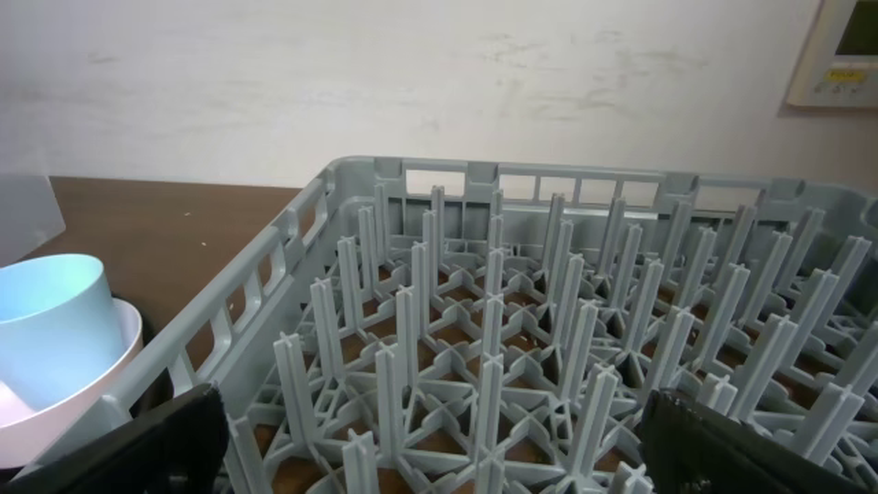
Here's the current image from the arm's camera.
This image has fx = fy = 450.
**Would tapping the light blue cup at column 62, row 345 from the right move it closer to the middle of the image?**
no

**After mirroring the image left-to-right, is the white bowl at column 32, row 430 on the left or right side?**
right

